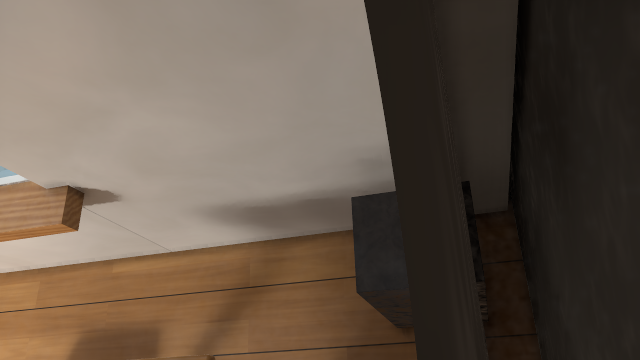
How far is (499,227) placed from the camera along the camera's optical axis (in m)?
1.84

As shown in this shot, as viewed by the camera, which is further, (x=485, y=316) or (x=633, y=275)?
(x=485, y=316)

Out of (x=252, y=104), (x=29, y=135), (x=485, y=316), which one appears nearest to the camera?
(x=252, y=104)

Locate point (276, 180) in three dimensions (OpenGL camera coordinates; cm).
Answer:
(-12.8, -0.1, -156.6)

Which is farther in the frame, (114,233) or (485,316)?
(114,233)

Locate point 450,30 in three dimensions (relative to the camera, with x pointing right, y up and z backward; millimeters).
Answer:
(240, 275, -978)

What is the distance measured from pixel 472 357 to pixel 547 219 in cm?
111.1

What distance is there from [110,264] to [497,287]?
155.7cm

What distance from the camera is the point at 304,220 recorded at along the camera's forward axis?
188.6cm

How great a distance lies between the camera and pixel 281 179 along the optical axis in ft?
5.12

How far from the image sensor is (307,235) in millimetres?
2037

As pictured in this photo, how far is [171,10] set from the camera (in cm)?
91.1

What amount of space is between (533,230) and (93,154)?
3.796 ft

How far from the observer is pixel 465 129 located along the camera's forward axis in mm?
1318

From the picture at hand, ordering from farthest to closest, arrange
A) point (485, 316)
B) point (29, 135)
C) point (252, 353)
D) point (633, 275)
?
point (252, 353)
point (485, 316)
point (29, 135)
point (633, 275)

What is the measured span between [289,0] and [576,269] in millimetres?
650

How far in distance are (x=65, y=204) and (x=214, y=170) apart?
17.70 inches

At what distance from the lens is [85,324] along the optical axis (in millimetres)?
2174

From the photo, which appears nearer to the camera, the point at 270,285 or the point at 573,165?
the point at 573,165

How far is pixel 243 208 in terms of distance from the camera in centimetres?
176.4

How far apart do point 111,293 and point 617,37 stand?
2134mm

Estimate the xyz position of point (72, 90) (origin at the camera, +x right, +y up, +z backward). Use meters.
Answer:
(-0.521, 0.188, -1.119)

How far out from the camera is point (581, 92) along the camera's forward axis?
65.9 cm
